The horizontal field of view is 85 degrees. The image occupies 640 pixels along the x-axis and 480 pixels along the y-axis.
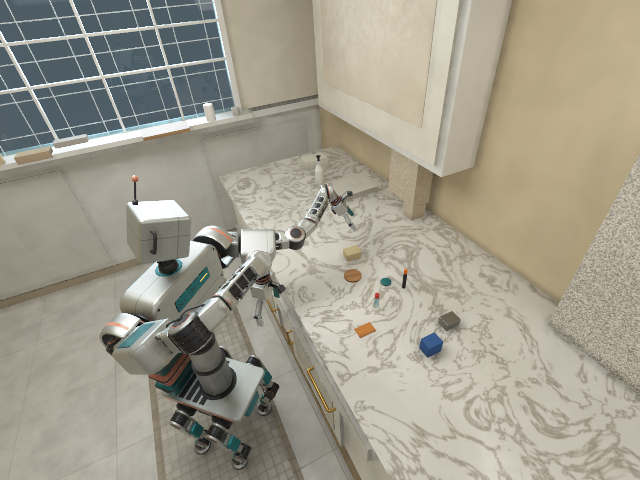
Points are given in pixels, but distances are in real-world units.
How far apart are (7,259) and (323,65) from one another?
3121mm

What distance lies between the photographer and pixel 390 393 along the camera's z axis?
1.423 m

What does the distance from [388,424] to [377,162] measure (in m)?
2.043

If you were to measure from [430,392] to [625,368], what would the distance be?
766 mm

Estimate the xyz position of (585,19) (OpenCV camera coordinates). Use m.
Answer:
(0.966, -0.802, 1.265)

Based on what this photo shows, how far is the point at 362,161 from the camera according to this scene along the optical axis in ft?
10.087

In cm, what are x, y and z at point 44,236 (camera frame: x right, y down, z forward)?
(-239.8, -3.0, 302.6)

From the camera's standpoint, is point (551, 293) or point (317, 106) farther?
point (317, 106)

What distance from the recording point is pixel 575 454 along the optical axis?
1.212 m

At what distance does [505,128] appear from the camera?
169.8cm

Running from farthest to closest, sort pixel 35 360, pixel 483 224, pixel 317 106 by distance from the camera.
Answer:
pixel 317 106, pixel 35 360, pixel 483 224

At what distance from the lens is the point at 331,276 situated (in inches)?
78.03

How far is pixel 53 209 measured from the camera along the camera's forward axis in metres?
2.943

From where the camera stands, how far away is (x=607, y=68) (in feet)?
4.107

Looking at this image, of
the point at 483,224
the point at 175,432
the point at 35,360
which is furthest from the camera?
the point at 35,360

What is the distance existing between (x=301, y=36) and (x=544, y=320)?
9.476ft

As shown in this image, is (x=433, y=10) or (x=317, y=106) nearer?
(x=433, y=10)

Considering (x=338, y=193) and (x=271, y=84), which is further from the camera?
(x=271, y=84)

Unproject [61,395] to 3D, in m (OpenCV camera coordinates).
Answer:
(-1.839, 1.106, 2.474)

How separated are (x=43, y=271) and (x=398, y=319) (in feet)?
10.715

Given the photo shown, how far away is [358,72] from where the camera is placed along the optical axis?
7.358 ft

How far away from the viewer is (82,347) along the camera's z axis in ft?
9.158

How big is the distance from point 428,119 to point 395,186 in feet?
2.133
